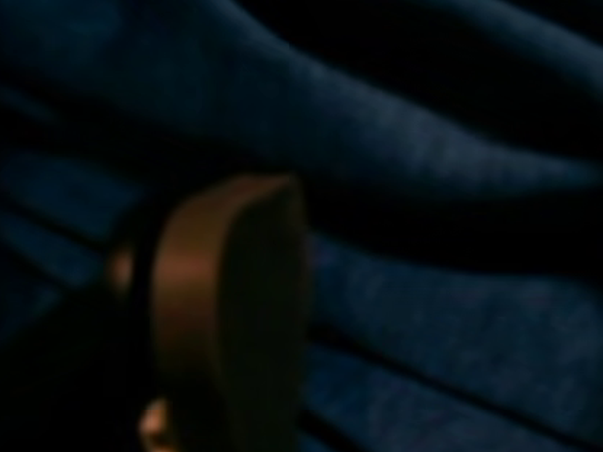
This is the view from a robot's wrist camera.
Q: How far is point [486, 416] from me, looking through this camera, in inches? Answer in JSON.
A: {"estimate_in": 3.9}
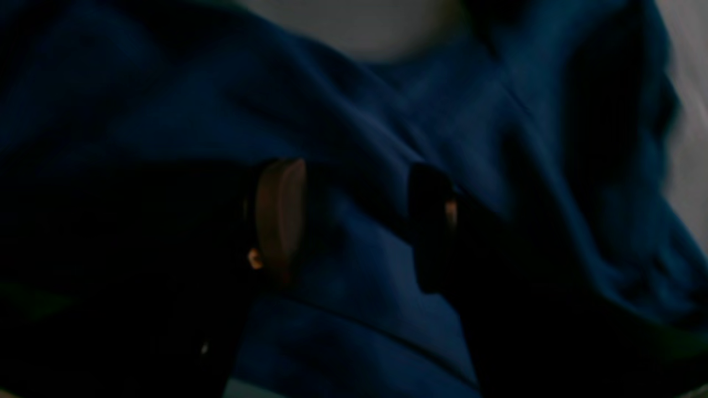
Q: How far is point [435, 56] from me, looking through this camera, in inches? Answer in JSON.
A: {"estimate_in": 5.6}
